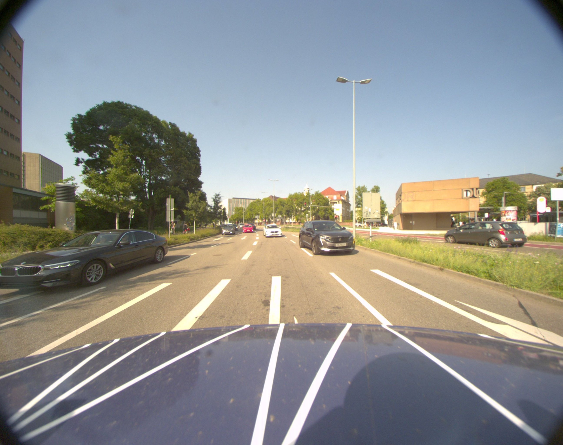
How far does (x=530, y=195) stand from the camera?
7682cm

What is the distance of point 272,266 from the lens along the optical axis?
25.1 ft

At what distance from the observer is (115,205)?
1084 cm

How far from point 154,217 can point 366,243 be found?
31.7 m

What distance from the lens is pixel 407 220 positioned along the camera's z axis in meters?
34.1

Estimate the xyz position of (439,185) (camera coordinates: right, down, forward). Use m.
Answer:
(23.06, -5.85, 29.16)

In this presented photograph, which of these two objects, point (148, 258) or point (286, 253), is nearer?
point (148, 258)

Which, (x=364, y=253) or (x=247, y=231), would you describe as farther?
(x=247, y=231)

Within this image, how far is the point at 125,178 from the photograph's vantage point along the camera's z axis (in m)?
10.4

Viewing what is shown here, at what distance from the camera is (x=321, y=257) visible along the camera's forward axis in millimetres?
9281

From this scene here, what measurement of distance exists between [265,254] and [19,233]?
14128 mm

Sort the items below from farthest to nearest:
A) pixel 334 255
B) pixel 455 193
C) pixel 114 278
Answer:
pixel 455 193
pixel 334 255
pixel 114 278

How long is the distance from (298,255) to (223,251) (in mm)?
5188

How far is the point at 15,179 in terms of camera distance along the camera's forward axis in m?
37.2

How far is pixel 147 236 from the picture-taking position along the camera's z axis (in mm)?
7978

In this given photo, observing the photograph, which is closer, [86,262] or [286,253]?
[86,262]

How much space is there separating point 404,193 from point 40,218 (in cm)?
4736

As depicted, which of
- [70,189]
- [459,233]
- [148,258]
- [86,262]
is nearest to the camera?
[86,262]

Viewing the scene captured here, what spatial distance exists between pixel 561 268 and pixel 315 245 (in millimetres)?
6700

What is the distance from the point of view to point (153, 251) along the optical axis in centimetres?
794

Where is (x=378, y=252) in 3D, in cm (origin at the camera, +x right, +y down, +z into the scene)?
(444, 128, 911)

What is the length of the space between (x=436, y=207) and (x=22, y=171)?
75030 mm

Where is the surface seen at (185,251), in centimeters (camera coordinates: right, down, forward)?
(-622, 173, 1268)
